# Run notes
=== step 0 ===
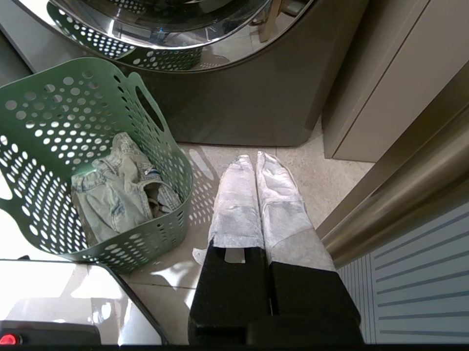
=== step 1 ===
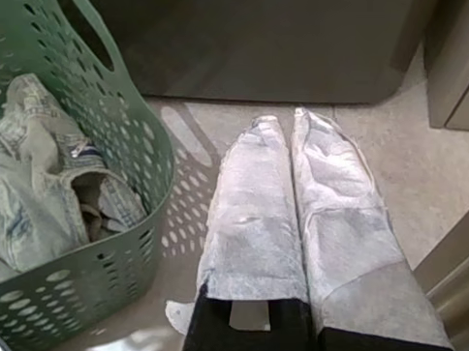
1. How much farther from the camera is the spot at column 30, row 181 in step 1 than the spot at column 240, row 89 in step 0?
12.5 centimeters
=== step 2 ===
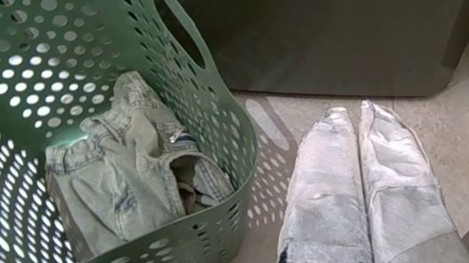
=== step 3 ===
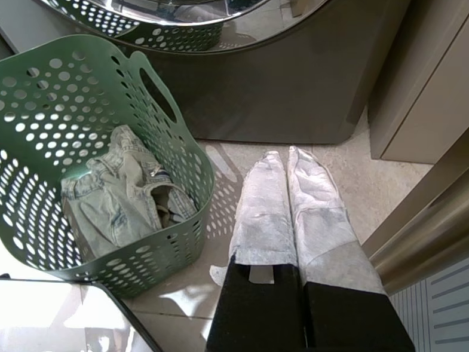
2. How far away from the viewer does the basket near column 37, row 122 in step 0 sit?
67.4 centimeters
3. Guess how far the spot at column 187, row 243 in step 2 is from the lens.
57.7 centimeters
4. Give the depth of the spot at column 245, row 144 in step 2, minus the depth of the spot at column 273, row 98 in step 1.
-25.8 centimeters
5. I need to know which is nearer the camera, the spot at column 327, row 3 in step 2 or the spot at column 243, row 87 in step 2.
the spot at column 327, row 3 in step 2
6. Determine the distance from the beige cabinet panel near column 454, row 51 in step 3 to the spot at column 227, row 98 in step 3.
38.0 centimeters
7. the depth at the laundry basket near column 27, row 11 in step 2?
70.9 centimeters
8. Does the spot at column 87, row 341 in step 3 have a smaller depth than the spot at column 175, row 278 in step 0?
yep
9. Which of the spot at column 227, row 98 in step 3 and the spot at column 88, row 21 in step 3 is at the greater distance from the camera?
the spot at column 227, row 98 in step 3
